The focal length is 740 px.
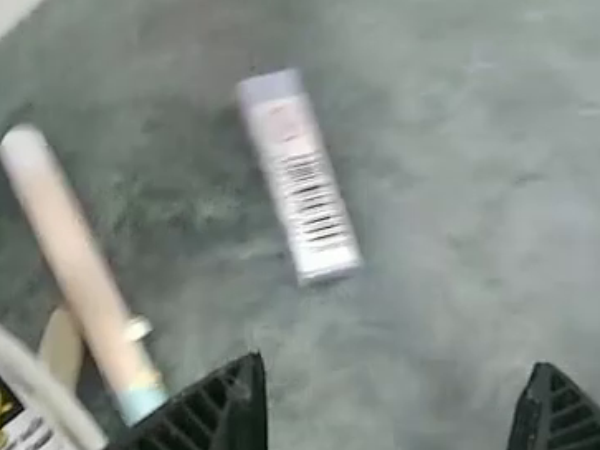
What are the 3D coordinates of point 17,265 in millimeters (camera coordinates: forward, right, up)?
(210, -78, -11)

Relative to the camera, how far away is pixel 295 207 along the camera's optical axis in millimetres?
205

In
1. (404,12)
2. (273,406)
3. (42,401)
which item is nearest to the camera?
(42,401)

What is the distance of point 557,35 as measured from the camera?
243mm

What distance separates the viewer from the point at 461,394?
0.208 m

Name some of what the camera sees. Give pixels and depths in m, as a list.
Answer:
- beige pen [75, 252]: 0.205 m
- small barcoded case [301, 177]: 0.209 m

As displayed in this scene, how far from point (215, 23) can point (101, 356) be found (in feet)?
0.349

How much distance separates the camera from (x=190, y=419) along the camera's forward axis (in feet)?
0.365

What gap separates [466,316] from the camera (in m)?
0.213

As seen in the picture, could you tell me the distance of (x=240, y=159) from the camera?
221 millimetres

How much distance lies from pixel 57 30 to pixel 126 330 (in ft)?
0.313

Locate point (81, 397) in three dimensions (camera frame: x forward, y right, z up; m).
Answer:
(0.201, -0.058, -0.046)

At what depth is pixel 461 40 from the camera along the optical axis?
239mm

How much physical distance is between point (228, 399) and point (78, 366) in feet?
0.326

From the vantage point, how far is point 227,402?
0.117 meters

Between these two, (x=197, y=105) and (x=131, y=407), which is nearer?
(x=131, y=407)

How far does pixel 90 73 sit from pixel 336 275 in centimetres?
9.5

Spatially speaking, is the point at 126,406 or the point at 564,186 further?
the point at 564,186
